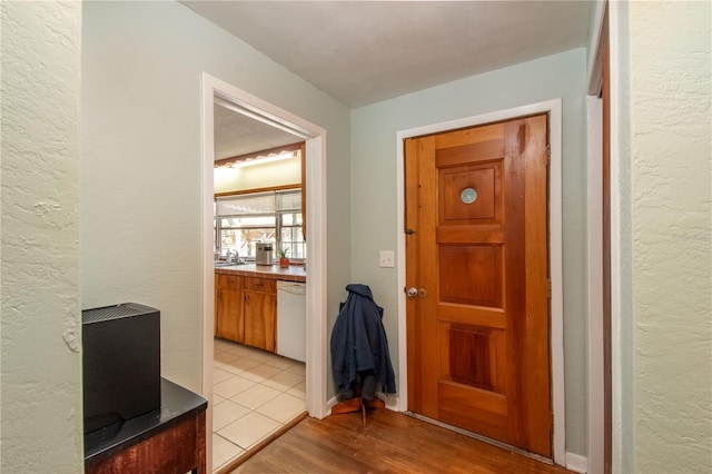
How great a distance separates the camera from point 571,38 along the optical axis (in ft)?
5.41

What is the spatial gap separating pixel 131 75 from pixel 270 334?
2.61 m

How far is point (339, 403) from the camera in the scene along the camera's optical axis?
231cm

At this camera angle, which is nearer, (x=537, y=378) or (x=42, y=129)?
(x=42, y=129)

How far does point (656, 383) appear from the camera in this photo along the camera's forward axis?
64 cm

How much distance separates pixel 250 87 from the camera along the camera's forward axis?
173 centimetres

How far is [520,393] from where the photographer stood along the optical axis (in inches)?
74.0

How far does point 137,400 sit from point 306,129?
66.7 inches

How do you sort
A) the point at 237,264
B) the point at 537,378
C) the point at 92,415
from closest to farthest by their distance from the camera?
the point at 92,415 → the point at 537,378 → the point at 237,264

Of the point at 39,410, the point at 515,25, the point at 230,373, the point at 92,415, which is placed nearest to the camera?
the point at 39,410

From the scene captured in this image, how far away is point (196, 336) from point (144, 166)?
30.5 inches

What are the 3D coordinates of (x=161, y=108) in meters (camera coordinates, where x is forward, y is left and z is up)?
(1.35, 0.82, 0.55)

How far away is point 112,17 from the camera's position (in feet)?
3.94

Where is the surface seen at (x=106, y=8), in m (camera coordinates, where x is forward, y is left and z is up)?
(1.18, 0.93, 0.85)

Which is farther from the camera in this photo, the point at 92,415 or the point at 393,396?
the point at 393,396

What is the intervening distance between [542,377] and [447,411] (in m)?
0.64

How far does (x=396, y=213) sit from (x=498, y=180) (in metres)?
0.70

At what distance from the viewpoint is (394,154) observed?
2307mm

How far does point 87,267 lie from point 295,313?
6.77ft

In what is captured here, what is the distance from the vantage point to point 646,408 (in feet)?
2.12

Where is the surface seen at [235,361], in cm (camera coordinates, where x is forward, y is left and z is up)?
(324, 123, -126)

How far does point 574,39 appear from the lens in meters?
1.66

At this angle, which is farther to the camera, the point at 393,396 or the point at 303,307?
the point at 303,307
